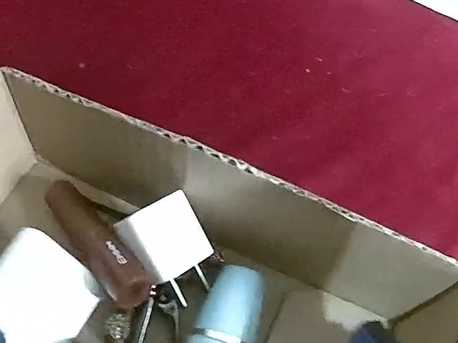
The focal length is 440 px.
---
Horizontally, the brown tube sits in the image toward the left.
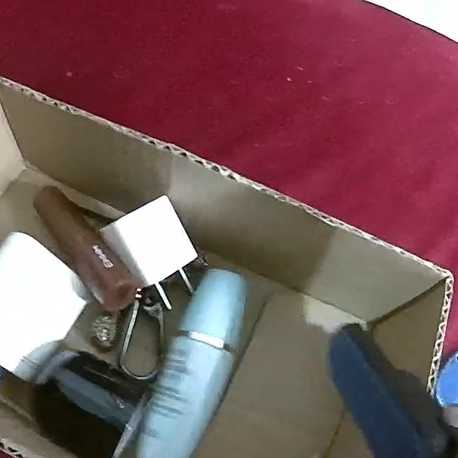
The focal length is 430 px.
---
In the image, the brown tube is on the left.
